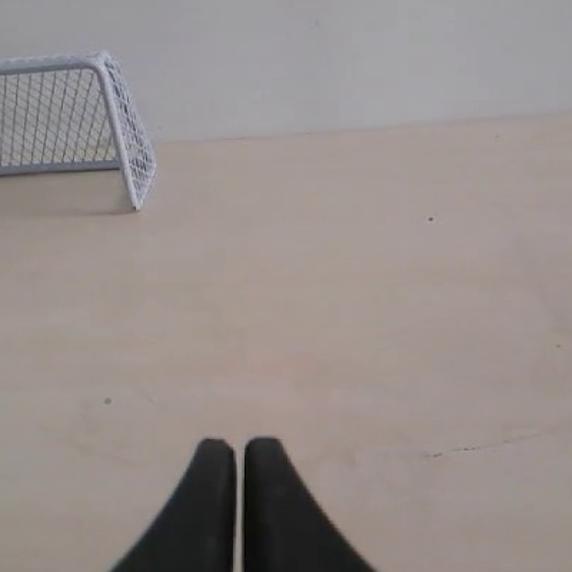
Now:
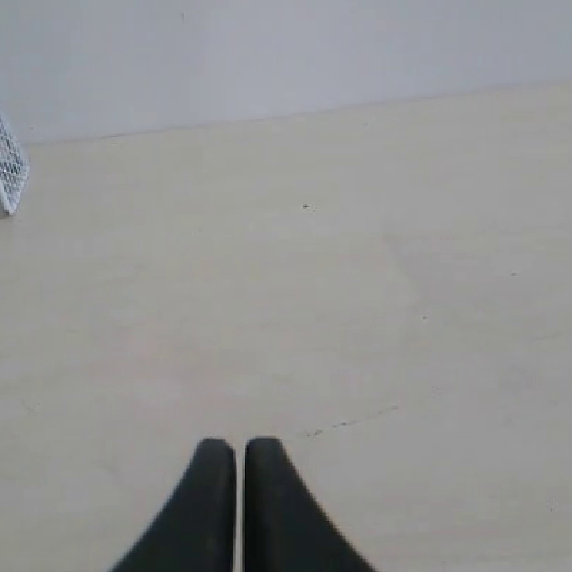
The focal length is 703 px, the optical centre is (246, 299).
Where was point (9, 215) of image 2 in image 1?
[136, 210]
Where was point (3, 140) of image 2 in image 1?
[135, 138]
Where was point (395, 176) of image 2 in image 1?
[528, 194]
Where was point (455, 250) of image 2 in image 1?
out of view
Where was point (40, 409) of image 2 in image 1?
[159, 401]
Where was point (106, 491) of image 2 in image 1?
hidden
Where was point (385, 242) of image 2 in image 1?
[515, 262]
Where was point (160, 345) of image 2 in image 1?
[277, 349]
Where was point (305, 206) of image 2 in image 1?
[430, 220]
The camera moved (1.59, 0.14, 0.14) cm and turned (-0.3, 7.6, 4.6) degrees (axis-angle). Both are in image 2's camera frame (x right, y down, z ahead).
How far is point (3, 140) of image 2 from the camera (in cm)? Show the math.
Match in image 1: (135, 138)
Lens distortion: small
Without the rotation = (135, 138) rotated by (0.3, -7.6, -4.6) degrees = (23, 142)
Shift in x = 23 − 3 = 20 px
Pixels from centre = 23 − 246 = -223 px
Depth = (focal length × move right − pixels from centre × move ahead) / shift = (703 × 1.59 − (-223) × 0.14) / 20 = (1117.77 − (-31.22)) / 20 = 1148.99 / 20 = 57.4 cm
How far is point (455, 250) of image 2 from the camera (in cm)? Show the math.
Match in image 1: out of view, so can't triangulate
Depth by eye ≈ 45.9 cm
